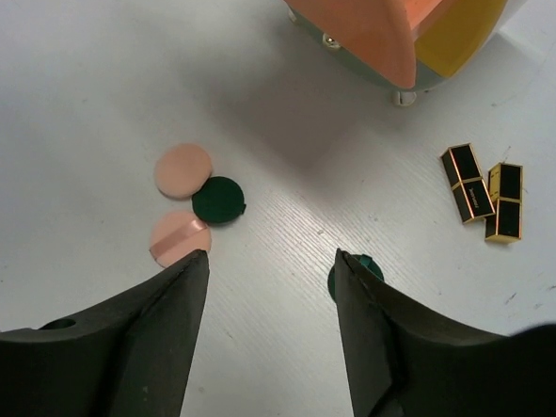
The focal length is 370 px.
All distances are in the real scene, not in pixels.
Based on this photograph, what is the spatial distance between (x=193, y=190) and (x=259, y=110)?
0.374 feet

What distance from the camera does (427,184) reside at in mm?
369

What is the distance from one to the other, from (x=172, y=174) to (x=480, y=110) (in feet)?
1.08

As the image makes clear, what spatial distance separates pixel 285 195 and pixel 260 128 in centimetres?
8.0

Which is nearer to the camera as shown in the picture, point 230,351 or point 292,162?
point 230,351

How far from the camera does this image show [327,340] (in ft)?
1.09

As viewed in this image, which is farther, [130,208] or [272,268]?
[130,208]

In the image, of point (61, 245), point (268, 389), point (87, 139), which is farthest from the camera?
point (87, 139)

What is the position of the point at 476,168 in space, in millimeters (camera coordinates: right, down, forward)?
(191, -38, 349)

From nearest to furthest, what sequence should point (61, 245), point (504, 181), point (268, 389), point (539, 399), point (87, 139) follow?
point (539, 399)
point (268, 389)
point (504, 181)
point (61, 245)
point (87, 139)

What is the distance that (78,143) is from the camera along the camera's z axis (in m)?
0.40

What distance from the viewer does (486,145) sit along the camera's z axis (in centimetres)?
37.8

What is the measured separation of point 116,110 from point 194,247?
183mm

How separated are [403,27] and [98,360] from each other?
191 millimetres

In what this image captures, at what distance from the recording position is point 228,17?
1.438 feet

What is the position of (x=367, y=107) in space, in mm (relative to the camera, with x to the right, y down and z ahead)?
(96, -108, 396)

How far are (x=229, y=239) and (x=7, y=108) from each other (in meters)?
0.30

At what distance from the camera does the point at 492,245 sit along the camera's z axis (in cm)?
34.8

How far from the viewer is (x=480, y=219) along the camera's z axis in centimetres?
35.4

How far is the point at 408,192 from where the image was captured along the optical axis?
0.37 m

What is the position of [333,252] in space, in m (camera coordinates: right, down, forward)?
(0.054, 0.043, 0.354)

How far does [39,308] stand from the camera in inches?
13.86

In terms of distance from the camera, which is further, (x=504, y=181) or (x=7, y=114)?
(x=7, y=114)
